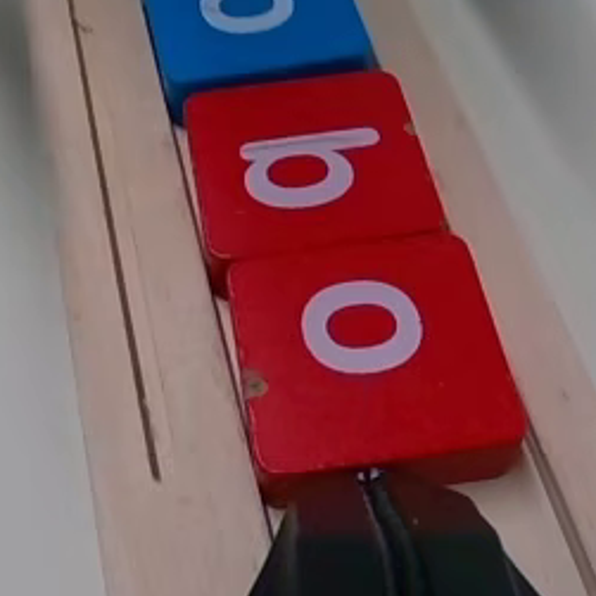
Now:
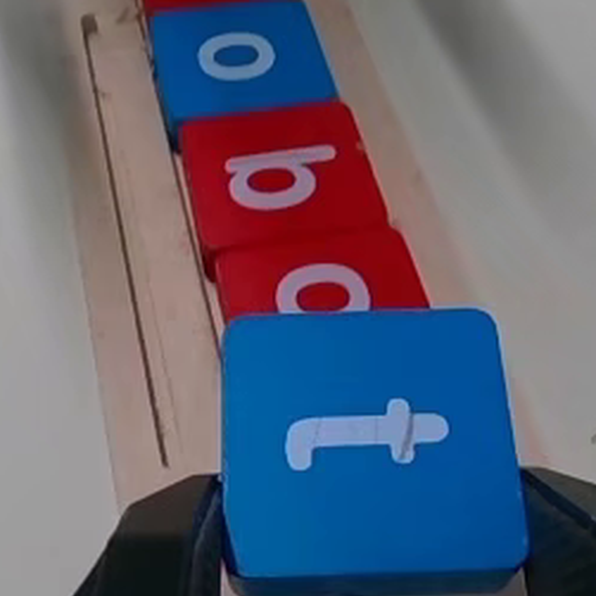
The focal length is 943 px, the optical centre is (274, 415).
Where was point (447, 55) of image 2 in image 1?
out of view
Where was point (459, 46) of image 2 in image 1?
out of view
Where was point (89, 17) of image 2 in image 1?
out of view
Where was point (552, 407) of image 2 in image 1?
out of view
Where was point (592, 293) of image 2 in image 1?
out of view
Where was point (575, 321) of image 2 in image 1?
out of view
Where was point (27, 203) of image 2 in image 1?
out of view
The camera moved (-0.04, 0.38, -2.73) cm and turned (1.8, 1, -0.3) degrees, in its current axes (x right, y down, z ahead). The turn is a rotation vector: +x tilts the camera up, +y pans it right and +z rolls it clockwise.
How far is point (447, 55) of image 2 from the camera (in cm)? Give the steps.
Same point in image 1: out of view, so can't triangulate
Depth ~ 19.8 cm
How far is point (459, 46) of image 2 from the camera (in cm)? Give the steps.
Same point in image 1: out of view, so can't triangulate
Depth ~ 20.0 cm
